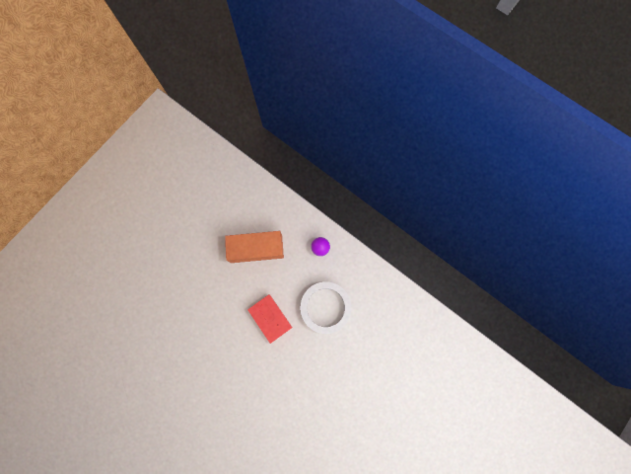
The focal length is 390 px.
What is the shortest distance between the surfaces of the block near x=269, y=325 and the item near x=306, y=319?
Approx. 2.7 cm
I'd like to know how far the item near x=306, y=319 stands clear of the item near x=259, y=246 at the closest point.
Approx. 8.3 cm
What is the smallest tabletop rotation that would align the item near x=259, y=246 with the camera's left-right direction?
Approx. 5 deg
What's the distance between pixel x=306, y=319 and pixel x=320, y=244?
Approx. 15.1 cm
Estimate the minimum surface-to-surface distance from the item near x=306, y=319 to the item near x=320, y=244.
Approx. 5.3 cm
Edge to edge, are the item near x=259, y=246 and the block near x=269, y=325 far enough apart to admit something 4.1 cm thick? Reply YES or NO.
YES
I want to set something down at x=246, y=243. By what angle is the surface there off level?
Approx. 0 deg
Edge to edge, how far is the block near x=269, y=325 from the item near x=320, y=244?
Approx. 12.2 cm
